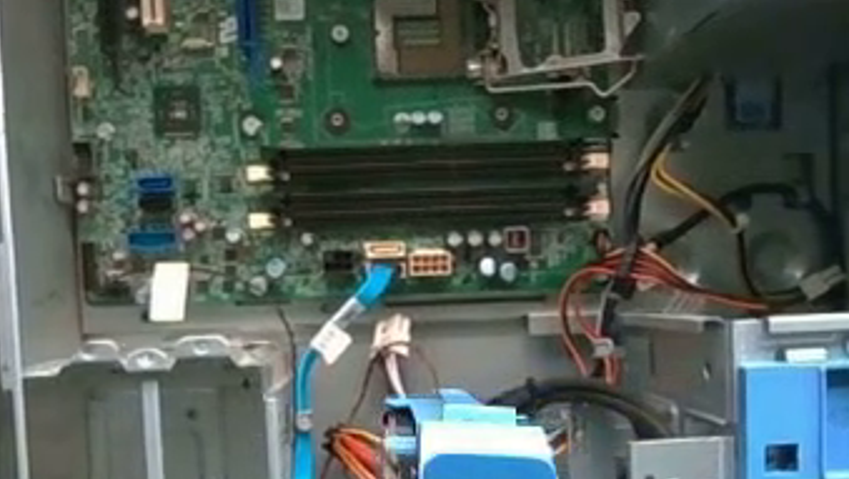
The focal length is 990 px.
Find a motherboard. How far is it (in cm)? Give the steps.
Position in the image: (354, 8)
Endpoints: (68, 31), (634, 15)
Size in pixels = √((634 - 68)² + (31 - 15)²) = 566 px
Physical size ≈ 24.8 cm
Depth = focal length × physical size / size in pixels = 990 × 24.8 / 566 = 43.4 cm
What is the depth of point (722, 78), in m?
0.45
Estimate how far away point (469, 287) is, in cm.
45.6
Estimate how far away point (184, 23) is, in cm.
44.1
